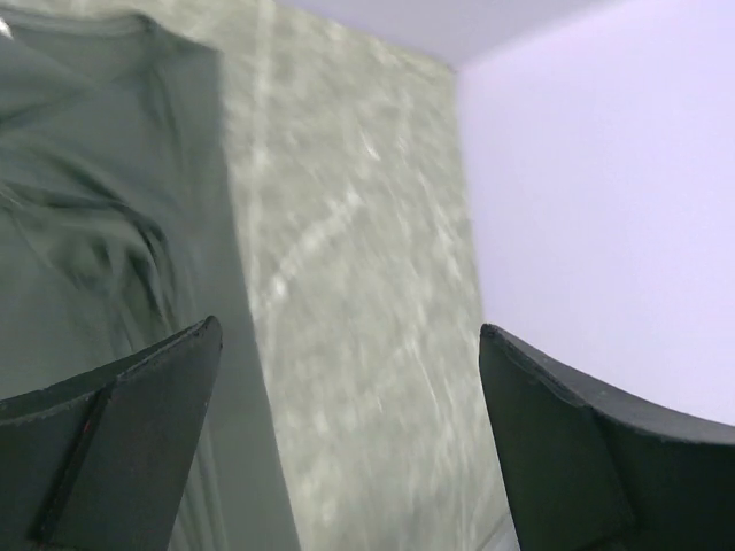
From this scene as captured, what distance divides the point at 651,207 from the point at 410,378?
1.192 ft

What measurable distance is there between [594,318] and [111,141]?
0.595m

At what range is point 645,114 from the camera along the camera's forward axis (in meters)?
0.536

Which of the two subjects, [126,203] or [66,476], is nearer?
[66,476]

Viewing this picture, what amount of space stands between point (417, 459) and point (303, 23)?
50.6 cm

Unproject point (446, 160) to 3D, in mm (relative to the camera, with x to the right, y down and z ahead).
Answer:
(115, -169, 643)

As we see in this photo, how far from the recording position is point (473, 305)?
0.672 m

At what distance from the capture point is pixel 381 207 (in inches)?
20.79

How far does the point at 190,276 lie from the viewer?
350 millimetres

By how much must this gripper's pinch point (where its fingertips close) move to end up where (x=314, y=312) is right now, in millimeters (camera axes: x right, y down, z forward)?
(-45, 16, 292)

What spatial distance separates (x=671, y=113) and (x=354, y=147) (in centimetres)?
37.3

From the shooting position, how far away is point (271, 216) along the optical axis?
0.411 m

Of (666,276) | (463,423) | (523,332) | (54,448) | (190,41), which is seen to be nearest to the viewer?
(54,448)

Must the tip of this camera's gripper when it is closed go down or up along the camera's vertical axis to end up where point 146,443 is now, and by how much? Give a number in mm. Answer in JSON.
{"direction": "down", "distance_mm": 20}

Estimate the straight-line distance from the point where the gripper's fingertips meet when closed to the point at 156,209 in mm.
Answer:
248

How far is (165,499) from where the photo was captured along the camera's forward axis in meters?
0.111

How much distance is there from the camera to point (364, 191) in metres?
0.509

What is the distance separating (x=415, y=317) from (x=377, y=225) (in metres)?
0.127

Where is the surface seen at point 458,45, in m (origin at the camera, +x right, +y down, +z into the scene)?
(0.128, -0.320, 0.613)

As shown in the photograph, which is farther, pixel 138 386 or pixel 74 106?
pixel 74 106

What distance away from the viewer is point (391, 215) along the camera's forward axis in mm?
540

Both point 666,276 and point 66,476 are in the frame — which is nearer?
point 66,476

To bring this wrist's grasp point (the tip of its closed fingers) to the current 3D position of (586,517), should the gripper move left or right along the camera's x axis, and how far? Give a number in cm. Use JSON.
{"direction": "right", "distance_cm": 4.3}

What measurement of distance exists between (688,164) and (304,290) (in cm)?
46.4

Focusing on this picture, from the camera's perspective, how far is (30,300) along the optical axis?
0.895 feet

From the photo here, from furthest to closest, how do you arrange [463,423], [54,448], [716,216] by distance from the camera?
[463,423], [716,216], [54,448]

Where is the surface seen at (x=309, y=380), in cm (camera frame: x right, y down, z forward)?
(-5.4, 9.8, 43.1)
